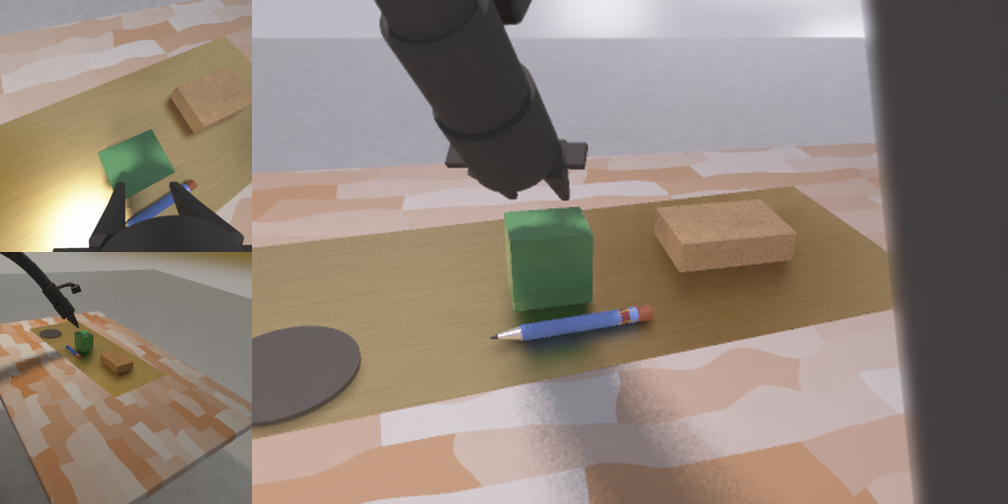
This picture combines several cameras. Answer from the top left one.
1. Guess how far the marker is from the lens. Round it.
Depth: 20 cm.
2. Is the marker higher or lower than the gripper's aim point in the wrist camera, and by what distance? Round it.
You need 7 cm down.
3. Figure out whether the marker lies left or right of the hand.
Right, no doubt.
